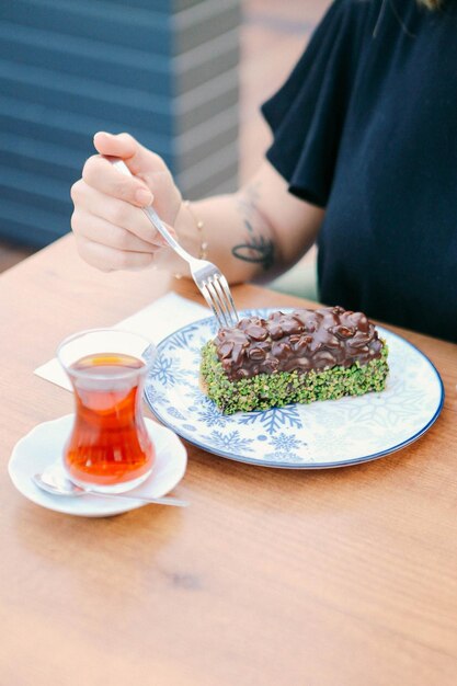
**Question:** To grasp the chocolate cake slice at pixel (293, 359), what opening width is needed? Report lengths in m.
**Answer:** Probably around 0.058 meters.

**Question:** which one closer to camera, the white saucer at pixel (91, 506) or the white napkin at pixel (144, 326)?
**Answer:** Going with the white saucer.

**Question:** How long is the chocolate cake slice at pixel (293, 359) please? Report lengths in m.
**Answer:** I'd guess 0.121 meters.

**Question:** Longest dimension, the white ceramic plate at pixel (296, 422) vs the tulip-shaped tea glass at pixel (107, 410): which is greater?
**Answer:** The white ceramic plate, in real size.

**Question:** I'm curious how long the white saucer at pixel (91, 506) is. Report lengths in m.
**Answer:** About 0.104 meters.

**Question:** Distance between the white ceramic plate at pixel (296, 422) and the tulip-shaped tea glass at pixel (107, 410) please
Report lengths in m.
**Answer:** About 0.144 meters, straight-line.

